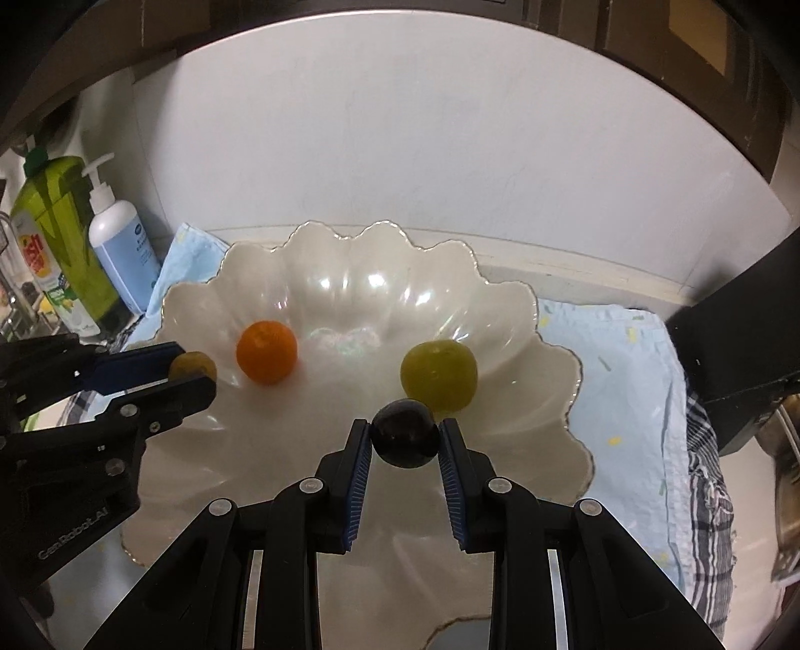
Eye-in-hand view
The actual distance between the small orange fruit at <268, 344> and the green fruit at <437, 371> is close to 11 centimetres.
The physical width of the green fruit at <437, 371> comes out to 5 centimetres.
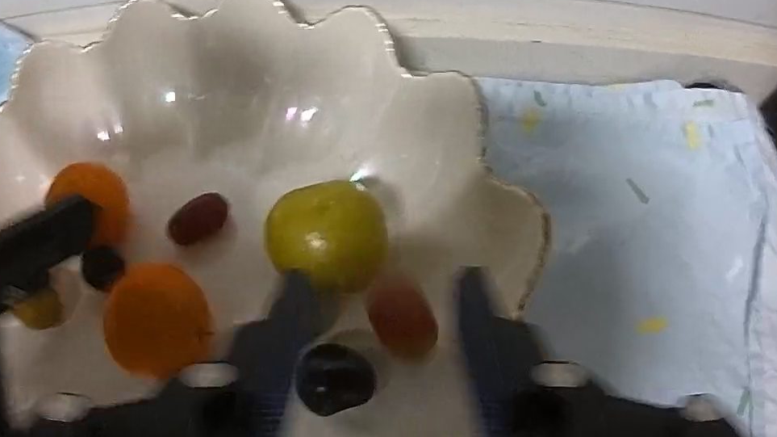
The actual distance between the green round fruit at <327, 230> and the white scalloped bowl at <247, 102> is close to 10 centimetres.
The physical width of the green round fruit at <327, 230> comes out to 5 centimetres.
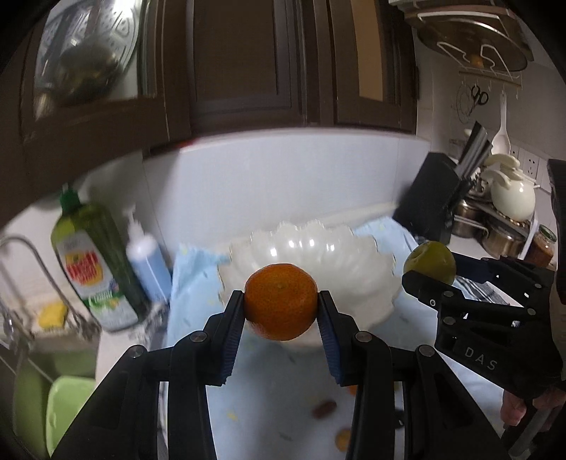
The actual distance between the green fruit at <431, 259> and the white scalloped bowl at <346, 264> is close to 26 centimetres.
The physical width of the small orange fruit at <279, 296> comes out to 4 centimetres.
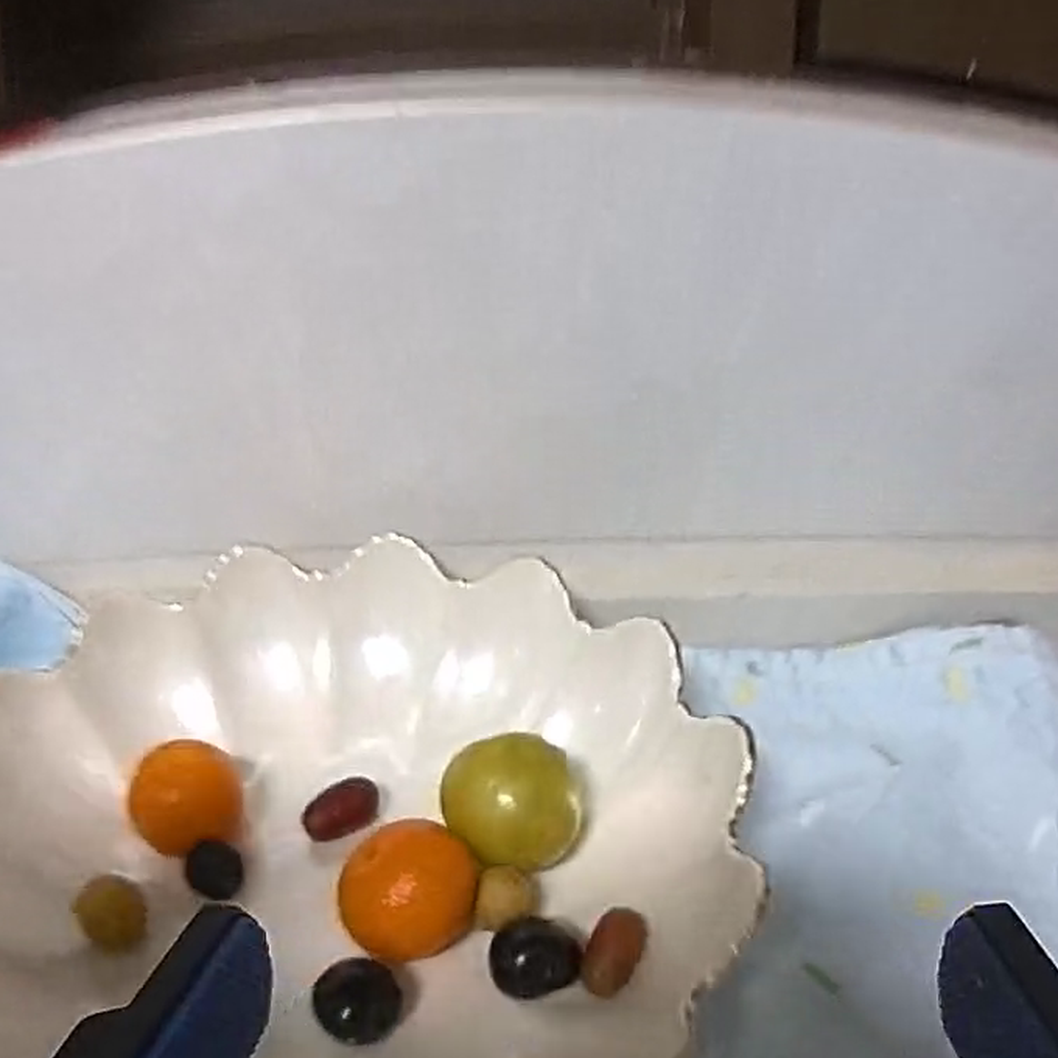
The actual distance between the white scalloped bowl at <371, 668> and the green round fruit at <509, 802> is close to 11 centimetres.
